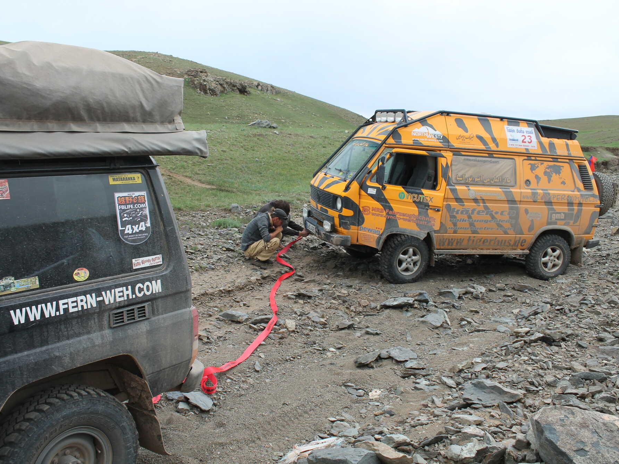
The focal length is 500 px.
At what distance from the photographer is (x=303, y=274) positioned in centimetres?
858

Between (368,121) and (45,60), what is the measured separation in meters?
6.86

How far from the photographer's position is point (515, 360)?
17.9 ft

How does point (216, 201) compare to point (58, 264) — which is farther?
point (216, 201)

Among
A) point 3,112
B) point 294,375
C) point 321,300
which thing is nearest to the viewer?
point 3,112

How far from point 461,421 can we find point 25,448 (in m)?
3.13

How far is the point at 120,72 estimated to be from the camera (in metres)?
3.23

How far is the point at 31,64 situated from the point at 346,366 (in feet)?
13.7

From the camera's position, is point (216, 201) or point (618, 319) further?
point (216, 201)

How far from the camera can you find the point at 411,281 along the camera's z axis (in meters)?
8.32

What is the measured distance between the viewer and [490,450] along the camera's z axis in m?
3.52

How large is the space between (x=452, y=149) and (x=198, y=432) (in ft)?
19.5

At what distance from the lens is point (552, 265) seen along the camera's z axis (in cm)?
924

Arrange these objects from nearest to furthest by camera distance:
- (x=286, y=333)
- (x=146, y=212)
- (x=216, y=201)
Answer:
(x=146, y=212) → (x=286, y=333) → (x=216, y=201)

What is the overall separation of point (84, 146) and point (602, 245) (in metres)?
11.8

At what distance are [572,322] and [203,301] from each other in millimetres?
5040

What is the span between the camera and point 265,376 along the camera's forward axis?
5.30 m

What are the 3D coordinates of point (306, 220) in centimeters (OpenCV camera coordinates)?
(-5, -22, 913)

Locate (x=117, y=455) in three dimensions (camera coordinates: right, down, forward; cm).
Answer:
(-119, 138, 305)

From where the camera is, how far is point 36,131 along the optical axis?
2836mm

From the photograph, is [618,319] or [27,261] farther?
[618,319]

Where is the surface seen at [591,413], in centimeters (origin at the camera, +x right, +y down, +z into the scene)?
(199, 128, 353)

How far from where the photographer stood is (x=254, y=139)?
85.1 ft
